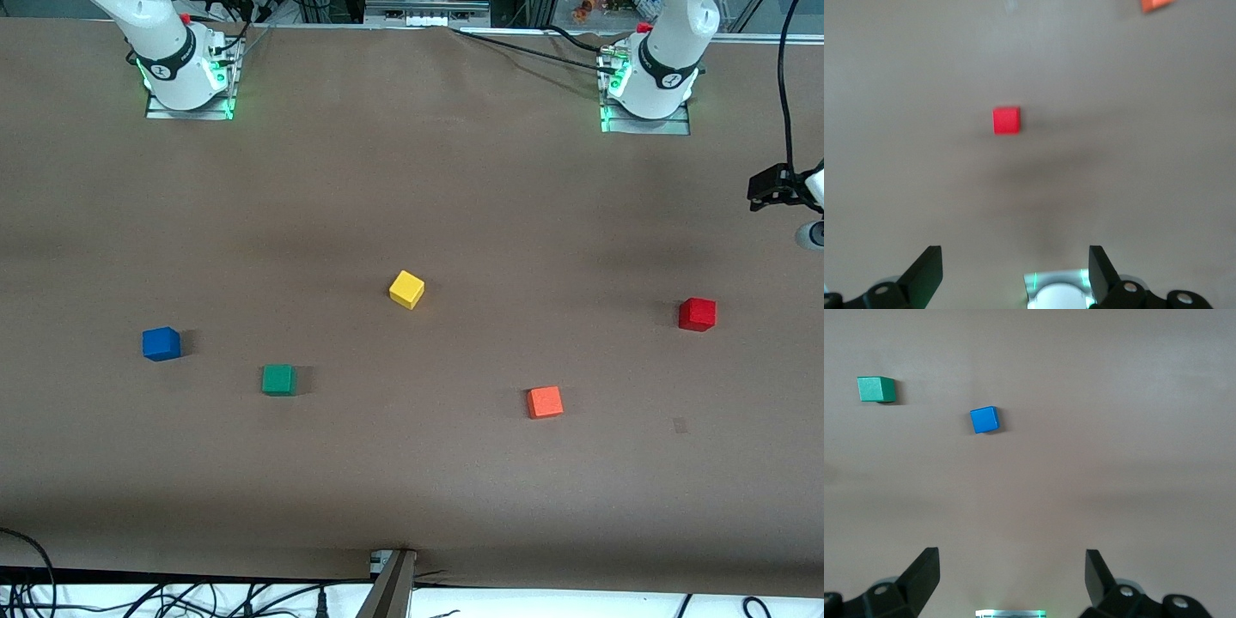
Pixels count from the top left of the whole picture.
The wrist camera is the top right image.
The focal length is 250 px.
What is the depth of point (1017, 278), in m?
0.673
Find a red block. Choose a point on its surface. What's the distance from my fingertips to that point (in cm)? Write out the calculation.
Where the fingertips would meet: at (1016, 251), depth ≈ 16.4 cm
Red block: at (1006, 121), depth ≈ 47.4 cm
Ahead = object depth - fingertip depth = 47.4 - 16.4 = 31.0 cm
Right of the fingertips ≈ -3.8 cm
Down from the fingertips ≈ -13.1 cm
Straight-line distance = √(ahead² + right² + down²) = √(31.0² + (-3.8)² + (-13.1)²) = 33.9 cm
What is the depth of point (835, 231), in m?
0.649
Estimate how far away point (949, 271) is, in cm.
67.7
